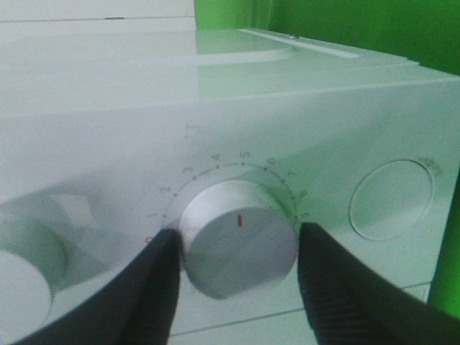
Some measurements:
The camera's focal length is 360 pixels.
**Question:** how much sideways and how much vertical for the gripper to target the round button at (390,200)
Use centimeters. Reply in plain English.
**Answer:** 6.0 cm right and 0.9 cm up to line up with the round button at (390,200).

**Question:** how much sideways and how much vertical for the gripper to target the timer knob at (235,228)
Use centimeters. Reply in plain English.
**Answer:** 0.1 cm right and 1.4 cm up to line up with the timer knob at (235,228).

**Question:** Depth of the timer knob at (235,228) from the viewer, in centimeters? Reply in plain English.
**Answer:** Looks like 10.8 cm.

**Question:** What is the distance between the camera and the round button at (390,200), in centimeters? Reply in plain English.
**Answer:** Depth: 13.6 cm.

